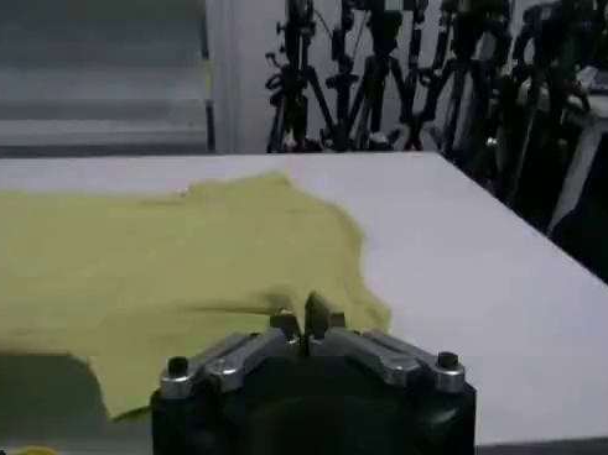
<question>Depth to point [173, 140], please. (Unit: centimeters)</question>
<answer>It's 114.6cm away.</answer>
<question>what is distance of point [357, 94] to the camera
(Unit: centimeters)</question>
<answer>Its depth is about 136.1cm.</answer>
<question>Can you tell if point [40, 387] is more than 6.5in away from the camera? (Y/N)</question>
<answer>Y</answer>
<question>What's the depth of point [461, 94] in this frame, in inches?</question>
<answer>Maybe 52.6in.</answer>
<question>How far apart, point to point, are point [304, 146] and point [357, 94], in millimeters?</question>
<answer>Somewhere around 312mm.</answer>
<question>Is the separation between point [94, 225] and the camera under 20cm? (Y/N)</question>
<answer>N</answer>
